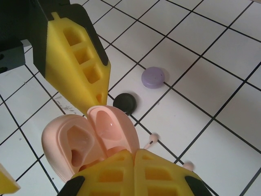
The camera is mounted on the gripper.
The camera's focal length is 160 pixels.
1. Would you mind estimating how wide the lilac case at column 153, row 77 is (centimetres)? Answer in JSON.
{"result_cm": 5.0}
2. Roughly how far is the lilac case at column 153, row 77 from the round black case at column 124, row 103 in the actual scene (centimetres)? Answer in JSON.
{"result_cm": 7.9}
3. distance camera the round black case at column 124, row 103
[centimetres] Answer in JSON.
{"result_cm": 32.6}
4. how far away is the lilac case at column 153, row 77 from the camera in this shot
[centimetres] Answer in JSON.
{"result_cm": 33.3}
